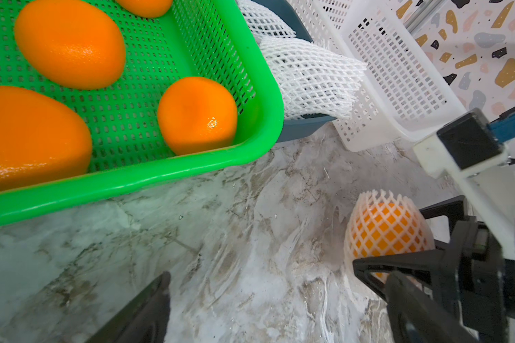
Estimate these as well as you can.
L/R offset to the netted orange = Right: 10 centimeters
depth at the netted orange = 21 centimeters
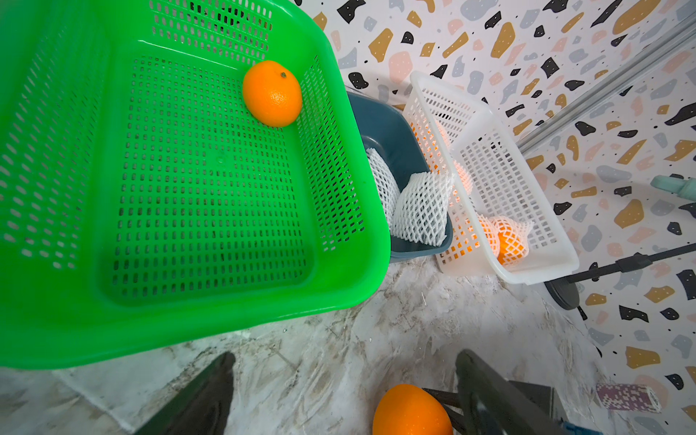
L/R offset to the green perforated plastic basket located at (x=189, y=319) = Left: 9 centimeters
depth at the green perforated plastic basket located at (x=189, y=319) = 14 centimeters
